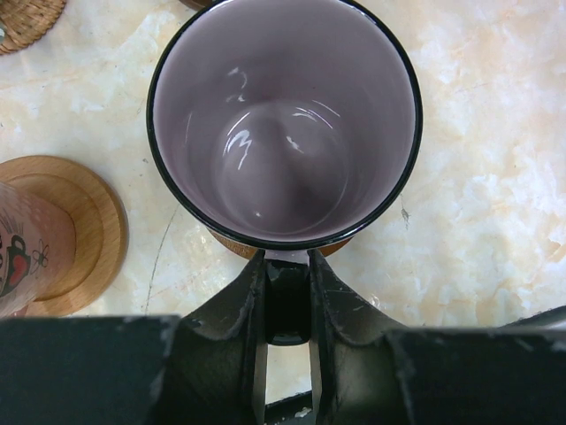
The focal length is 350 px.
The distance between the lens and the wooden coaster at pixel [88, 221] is 7.4 in.
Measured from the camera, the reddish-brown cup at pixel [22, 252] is 4.9 in away.
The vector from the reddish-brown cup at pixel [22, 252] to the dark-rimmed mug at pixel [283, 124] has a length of 4.8 in.
